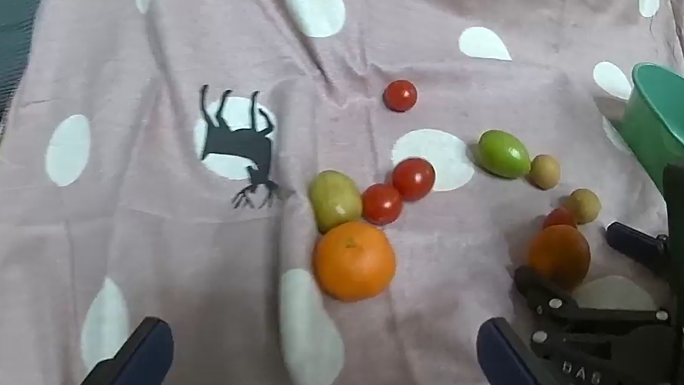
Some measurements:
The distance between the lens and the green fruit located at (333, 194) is 9.0 inches.
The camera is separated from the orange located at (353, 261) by 7.7 inches.
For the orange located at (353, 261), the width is 1.8 inches.
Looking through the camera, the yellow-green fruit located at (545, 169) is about 9.7 inches away.
